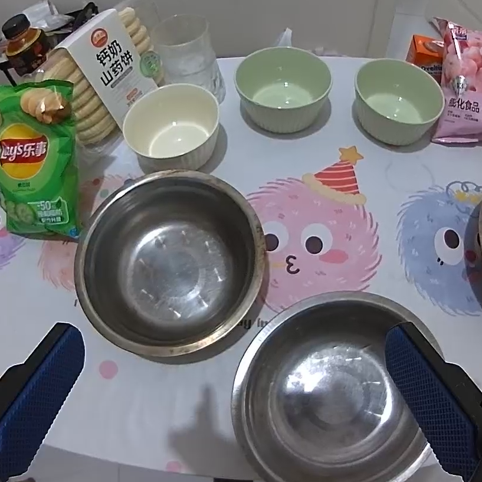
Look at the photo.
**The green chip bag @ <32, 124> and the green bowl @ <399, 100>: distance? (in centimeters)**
Roughly 44.8cm.

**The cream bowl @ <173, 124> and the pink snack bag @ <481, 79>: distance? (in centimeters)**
Roughly 39.9cm.

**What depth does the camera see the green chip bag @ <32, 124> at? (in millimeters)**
Roughly 321mm.

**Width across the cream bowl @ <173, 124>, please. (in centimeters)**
Roughly 11.3cm.

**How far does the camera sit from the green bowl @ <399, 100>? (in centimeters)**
Roughly 43.8cm.

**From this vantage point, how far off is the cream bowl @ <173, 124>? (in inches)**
Roughly 17.7in.

